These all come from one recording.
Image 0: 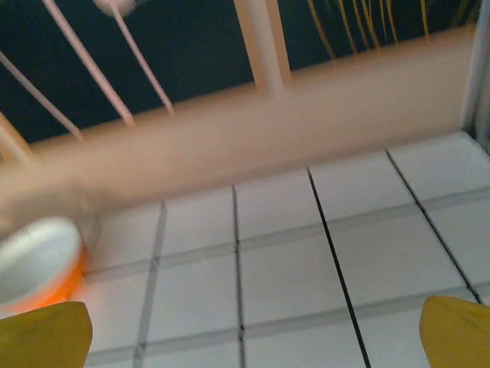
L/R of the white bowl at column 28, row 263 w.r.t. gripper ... left
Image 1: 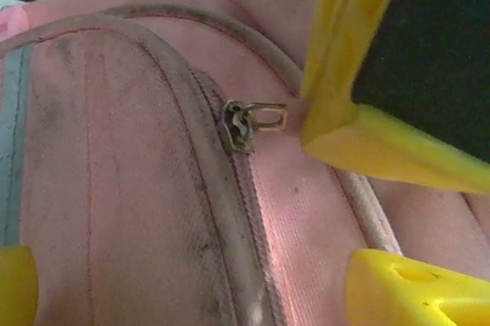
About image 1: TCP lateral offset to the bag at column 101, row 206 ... 2.0 cm left
